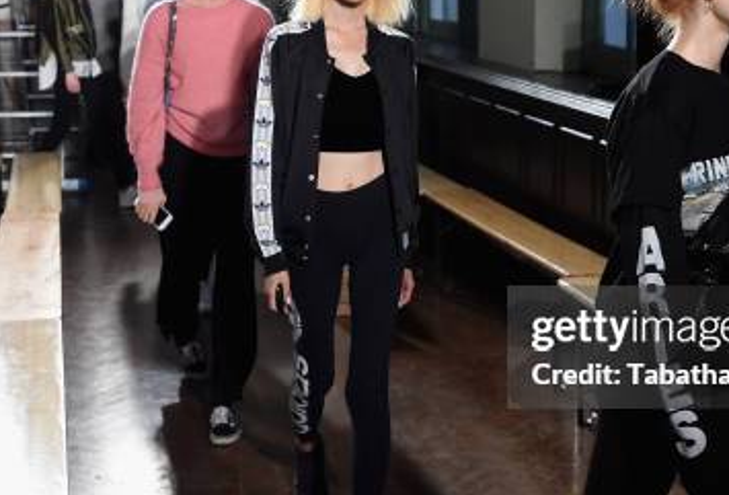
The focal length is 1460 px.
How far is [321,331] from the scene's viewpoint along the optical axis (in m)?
3.39

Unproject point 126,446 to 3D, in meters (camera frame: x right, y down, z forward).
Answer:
(-0.72, 0.61, 4.47)

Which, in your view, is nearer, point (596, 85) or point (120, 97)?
point (596, 85)

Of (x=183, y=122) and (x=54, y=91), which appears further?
(x=54, y=91)

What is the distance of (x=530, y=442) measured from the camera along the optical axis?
451 cm

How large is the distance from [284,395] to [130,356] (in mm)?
742

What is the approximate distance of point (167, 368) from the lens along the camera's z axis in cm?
527

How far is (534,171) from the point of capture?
6.19m

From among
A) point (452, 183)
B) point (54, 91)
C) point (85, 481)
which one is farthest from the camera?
point (54, 91)

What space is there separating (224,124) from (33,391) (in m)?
1.21

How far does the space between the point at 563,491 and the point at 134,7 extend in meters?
3.91

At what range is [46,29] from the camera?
8326 mm

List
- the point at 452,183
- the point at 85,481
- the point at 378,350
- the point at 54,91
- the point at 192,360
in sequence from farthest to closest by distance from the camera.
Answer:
the point at 54,91, the point at 452,183, the point at 192,360, the point at 85,481, the point at 378,350

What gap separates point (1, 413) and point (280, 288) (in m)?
0.71

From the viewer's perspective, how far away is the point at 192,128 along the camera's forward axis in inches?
174

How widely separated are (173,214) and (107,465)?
2.64ft

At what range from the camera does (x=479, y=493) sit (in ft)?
13.4

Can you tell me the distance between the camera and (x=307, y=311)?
336cm

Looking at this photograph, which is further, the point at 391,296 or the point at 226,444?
the point at 226,444

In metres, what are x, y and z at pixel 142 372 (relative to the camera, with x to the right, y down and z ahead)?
(-0.79, 0.45, 5.22)

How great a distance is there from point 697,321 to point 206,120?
2449 mm

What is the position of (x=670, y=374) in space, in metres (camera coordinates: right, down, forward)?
(0.46, 0.19, 2.20)

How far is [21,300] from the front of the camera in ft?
14.4
